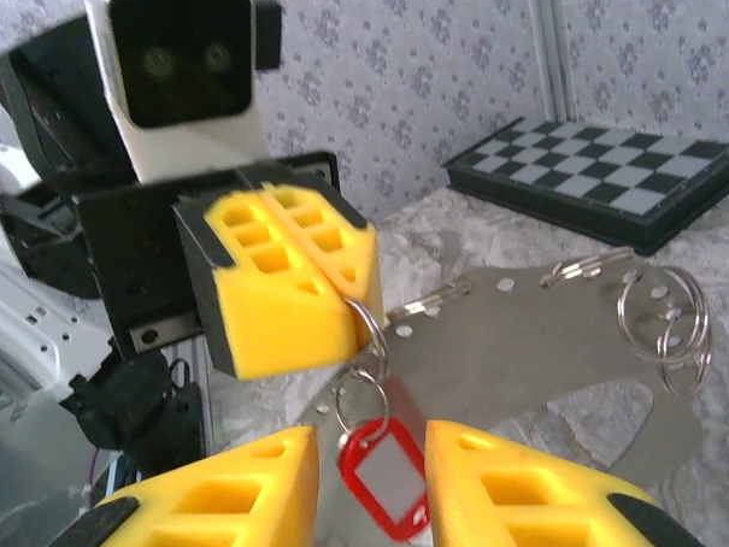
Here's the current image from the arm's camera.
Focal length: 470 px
### What distance is pixel (556, 94) from the camera at?
Roughly 0.835 m.

### Is pixel (424, 23) located more distant from the camera compared to pixel (629, 190)? True or false?
true

### Estimate the distance that separates pixel (629, 190) and pixel (25, 484).
About 0.795 m apart.

### How far from the camera would you say pixel (217, 434) is?
Pixel (217, 434) sits about 0.524 m away.

### What's the range from the camera to pixel (25, 484)?
I'd estimate 0.568 m.

